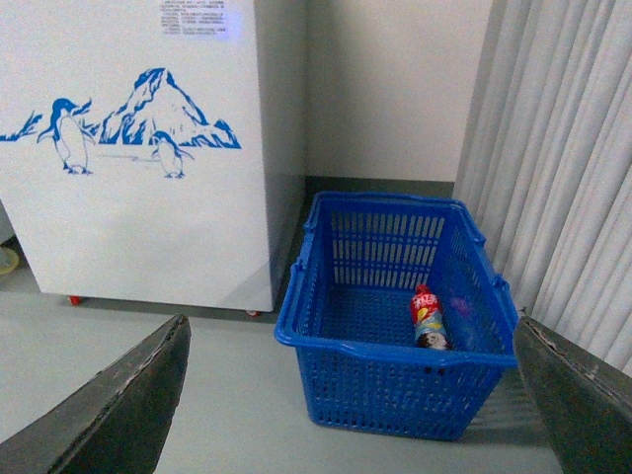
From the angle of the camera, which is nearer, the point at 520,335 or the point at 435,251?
the point at 520,335

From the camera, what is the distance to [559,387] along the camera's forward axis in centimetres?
8.2

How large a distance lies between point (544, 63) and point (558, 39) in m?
0.048

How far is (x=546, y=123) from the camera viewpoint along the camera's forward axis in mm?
687

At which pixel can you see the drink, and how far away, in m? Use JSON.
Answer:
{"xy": [427, 318], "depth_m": 0.769}

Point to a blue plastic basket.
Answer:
(395,360)

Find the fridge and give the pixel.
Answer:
[139,218]

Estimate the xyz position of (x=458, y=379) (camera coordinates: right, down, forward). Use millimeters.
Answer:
(200, 194, 549)

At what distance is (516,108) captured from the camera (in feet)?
2.579

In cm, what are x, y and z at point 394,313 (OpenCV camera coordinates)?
(17.2, 15.8, 86.7)

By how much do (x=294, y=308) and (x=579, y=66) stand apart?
54.8 cm

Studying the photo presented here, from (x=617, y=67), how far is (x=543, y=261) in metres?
0.343

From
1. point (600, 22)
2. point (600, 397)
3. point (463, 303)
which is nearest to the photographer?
point (600, 397)

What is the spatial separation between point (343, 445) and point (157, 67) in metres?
0.663

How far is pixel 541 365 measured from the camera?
0.287 ft

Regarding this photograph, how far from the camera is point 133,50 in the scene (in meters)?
0.566

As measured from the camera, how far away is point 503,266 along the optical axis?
89.3 centimetres

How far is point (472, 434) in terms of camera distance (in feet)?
2.151

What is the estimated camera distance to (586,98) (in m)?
0.538

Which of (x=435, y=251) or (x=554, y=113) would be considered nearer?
(x=554, y=113)
